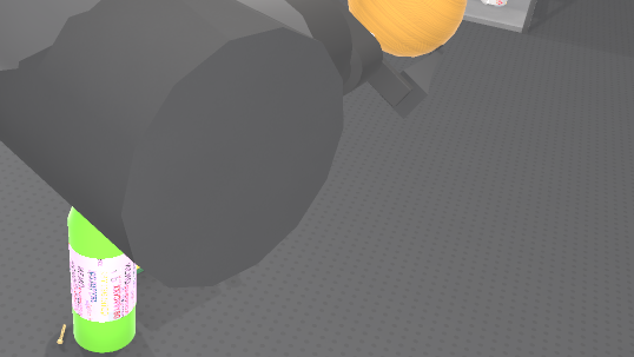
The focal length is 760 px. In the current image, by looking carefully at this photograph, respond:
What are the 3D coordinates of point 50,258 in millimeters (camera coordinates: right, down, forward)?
(-295, 89, 823)

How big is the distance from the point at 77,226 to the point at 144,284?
17.8 centimetres

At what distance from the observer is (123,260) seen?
67.2 cm

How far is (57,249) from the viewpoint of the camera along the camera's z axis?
0.838m

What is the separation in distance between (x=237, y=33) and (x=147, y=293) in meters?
0.624

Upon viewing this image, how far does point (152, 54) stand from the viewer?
0.214 m

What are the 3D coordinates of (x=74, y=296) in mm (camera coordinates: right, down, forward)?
(-225, 110, 694)

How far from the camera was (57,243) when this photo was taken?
2.777 ft

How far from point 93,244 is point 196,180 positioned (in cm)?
45.3

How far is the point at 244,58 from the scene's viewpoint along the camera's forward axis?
0.219 m

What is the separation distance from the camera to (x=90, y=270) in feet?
2.181

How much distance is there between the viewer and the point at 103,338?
70.9 cm

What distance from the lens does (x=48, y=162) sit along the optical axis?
240 mm

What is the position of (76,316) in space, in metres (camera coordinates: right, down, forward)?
(-0.228, 0.131, 0.707)

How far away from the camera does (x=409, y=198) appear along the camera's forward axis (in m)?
1.027

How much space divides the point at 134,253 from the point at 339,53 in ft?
0.556
